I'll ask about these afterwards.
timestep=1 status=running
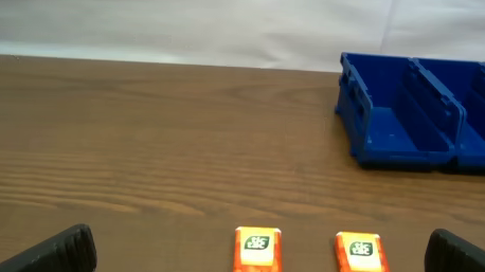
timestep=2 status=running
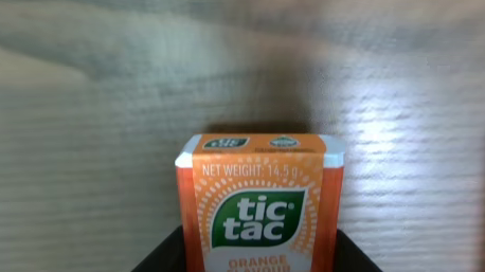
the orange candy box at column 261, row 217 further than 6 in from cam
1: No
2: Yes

1

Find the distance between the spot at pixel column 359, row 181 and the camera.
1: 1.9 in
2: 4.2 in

2

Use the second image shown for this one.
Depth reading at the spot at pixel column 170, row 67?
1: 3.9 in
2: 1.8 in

1

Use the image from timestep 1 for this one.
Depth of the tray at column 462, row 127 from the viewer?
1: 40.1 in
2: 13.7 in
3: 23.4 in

2

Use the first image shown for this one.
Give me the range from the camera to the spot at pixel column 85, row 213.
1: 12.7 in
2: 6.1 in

1

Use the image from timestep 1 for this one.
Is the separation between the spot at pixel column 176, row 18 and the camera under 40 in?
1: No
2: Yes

2

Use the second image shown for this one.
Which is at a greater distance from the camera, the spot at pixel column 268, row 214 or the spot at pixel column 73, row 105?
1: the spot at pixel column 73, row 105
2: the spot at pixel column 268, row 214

1

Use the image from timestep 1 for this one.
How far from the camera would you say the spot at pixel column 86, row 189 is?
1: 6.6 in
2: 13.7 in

2

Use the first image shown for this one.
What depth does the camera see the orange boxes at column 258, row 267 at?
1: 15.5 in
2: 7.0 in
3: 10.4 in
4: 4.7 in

3

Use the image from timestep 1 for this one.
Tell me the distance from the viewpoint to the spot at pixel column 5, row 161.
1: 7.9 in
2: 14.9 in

2

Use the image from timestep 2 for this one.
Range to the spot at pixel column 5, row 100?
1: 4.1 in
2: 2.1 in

1

